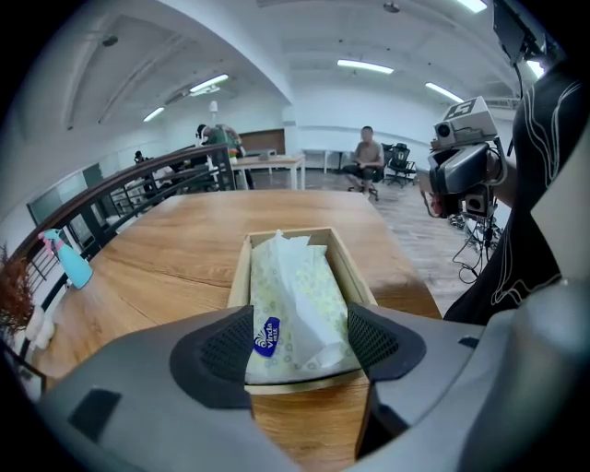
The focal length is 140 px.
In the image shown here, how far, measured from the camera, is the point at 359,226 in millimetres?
353

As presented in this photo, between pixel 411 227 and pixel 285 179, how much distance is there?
10.665 ft

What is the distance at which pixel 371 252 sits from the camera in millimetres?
274

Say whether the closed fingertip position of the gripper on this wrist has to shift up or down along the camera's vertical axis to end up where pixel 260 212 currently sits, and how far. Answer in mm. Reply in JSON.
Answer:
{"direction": "up", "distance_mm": 129}

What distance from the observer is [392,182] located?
12.228ft

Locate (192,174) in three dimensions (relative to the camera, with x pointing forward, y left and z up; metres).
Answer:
(1.498, 1.437, 0.834)

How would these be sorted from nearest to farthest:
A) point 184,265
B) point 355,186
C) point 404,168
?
point 184,265, point 355,186, point 404,168

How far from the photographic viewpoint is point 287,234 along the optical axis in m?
0.177

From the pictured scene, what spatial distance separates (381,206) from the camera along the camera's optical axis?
241.8 cm

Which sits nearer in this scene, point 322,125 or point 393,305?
point 393,305

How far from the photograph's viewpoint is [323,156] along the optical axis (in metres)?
4.325

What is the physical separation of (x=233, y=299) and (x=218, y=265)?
0.160 metres

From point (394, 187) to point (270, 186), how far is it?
347.1 cm

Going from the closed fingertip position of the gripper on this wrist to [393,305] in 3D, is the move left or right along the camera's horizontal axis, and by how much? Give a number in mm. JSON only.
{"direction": "right", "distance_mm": 133}

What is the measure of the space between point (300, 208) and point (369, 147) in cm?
268.6

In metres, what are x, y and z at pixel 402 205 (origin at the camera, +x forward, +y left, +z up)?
(2.538, -2.153, 0.680)

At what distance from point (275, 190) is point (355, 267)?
52.7cm

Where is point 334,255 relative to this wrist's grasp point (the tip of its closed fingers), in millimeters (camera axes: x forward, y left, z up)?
(68, -36, 29)

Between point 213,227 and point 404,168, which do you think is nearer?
point 213,227

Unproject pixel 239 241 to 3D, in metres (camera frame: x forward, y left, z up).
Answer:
(0.299, 0.137, -0.011)

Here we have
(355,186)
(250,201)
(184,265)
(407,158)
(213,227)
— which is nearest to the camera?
(184,265)

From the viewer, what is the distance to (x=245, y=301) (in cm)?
12.9

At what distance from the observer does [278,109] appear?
3.550 m

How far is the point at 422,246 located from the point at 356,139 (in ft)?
13.071

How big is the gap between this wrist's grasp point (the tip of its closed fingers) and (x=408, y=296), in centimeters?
19.2

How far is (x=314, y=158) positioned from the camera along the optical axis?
14.449 feet

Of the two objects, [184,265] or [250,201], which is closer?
[184,265]
